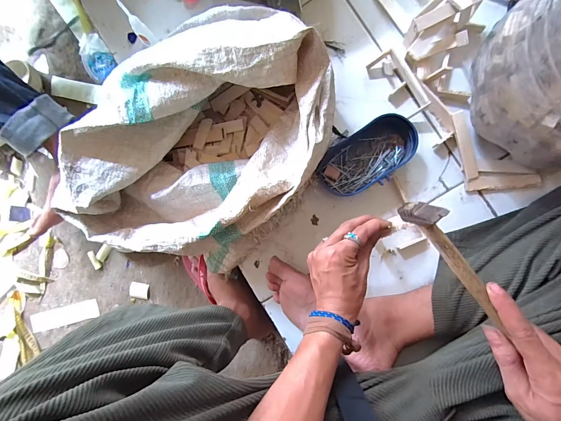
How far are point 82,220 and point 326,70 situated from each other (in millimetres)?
455

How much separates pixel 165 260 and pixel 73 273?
0.832 feet

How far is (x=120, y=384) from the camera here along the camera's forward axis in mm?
262

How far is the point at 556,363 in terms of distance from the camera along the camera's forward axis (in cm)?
28.5

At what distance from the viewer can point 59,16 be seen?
0.701 m

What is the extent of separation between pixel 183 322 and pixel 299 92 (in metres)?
0.360

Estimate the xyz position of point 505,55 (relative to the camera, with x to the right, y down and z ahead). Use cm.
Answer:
(27.5, -18.9, 40.0)

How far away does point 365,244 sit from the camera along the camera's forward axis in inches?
15.18

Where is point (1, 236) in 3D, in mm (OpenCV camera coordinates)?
(-699, 64, 744)

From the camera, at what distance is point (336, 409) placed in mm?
335

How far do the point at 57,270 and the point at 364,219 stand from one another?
2.448 ft

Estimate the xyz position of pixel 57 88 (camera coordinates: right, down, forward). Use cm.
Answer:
(-50.4, -27.5, 68.8)

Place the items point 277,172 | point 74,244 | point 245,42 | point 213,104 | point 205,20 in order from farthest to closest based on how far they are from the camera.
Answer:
point 74,244
point 213,104
point 205,20
point 277,172
point 245,42

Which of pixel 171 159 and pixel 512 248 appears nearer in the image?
pixel 512 248

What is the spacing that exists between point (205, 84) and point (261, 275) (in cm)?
31.4

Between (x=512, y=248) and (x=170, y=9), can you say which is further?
(x=170, y=9)

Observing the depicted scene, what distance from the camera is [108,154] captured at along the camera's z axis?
1.499 ft

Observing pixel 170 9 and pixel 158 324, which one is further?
pixel 170 9

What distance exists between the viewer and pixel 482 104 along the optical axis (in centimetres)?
44.1

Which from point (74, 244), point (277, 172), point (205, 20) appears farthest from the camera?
point (74, 244)

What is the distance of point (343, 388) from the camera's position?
0.353 meters

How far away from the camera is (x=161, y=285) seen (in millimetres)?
677

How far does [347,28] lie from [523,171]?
360 mm
